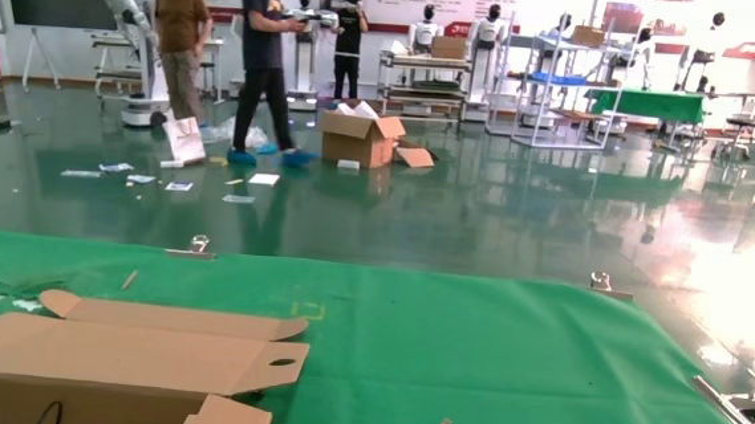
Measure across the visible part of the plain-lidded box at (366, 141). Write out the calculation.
Real size ≈ 55.3 cm
Edge pixels: (323, 138), (393, 143)
Size in pixels = √((393 - 323)² + (143 - 138)²) = 70 px
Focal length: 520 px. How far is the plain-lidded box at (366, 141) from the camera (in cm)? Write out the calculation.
Depth = focal length × real size / size in pixels = 520 × 55.3 / 70 = 410.8 cm
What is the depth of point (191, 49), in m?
3.79
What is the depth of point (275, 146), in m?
4.34
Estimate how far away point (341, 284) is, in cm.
69.5
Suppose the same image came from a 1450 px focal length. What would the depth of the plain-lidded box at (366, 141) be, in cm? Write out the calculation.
Depth = focal length × real size / size in pixels = 1450 × 55.3 / 70 = 1145.5 cm
